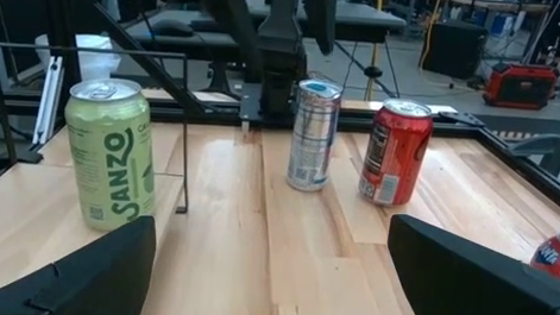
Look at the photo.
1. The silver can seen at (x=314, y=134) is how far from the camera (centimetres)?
~47.4 cm
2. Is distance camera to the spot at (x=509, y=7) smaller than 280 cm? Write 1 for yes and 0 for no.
0
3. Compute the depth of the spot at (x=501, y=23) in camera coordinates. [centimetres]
~485.3 cm
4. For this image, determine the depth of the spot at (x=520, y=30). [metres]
~4.822 m
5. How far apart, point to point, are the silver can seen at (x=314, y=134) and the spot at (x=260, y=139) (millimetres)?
~179 mm
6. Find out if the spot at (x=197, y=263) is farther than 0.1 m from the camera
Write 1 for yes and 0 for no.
1
